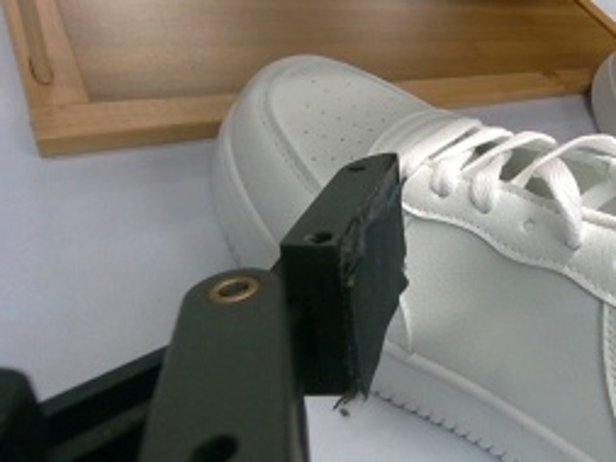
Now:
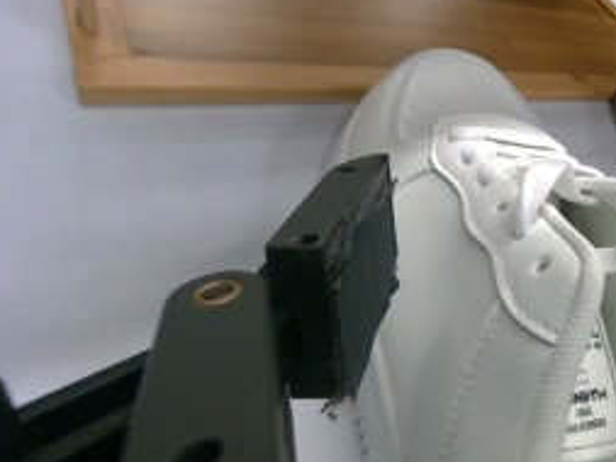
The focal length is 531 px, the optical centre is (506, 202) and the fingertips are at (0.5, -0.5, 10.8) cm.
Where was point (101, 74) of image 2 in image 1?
[59, 123]
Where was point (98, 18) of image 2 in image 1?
[52, 67]
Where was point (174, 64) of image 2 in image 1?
[135, 106]
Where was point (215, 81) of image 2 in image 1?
[179, 118]
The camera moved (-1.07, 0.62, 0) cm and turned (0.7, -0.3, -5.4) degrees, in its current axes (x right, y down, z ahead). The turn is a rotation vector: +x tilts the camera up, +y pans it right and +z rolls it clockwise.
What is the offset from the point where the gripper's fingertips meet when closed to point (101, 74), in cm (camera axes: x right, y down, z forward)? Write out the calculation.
Same point in image 1: (59, 123)
Lens distortion: small
With the camera's turn undone = (59, 123) rotated by (-0.7, 0.3, 5.4) degrees = (74, 89)
Disparity in x = 74 - 101 = -27 px
Pixels from centre = 74 - 506 = -432 px
Depth = (focal length × move right - pixels from centre × move ahead) / disparity = (531 × (-1.07) - (-432) × 0) / (-27) = (-568.17 - 0) / (-27) = -568.17 / (-27) = 21.0 cm
Right of the camera ≈ -16.3 cm
Down from the camera ≈ -5.1 cm
Offset = (right, down, depth) - fingertips = (-16.3, -5.1, 21.0) - (0.5, -0.5, 10.8) = (-16.8, -4.6, 10.2) cm
Would closing now pinch that exact spot? no
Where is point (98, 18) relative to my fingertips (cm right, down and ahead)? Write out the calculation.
Same point in image 1: (52, 67)
Lens distortion: small
With the camera's turn undone = (52, 67) rotated by (-0.7, 0.3, 5.4) degrees = (73, 33)
Disparity in x = 73 - 98 = -25 px
Pixels from centre = 73 - 506 = -433 px
Depth = (focal length × move right - pixels from centre × move ahead) / disparity = (531 × (-1.07) - (-433) × 0) / (-25) = (-568.17 - 0) / (-25) = -568.17 / (-25) = 22.7 cm
Right of the camera ≈ -17.7 cm
Down from the camera ≈ -8.0 cm
Offset = (right, down, depth) - fingertips = (-17.7, -8.0, 22.7) - (0.5, -0.5, 10.8) = (-18.2, -7.5, 11.9) cm
Would closing now pinch that exact spot? no
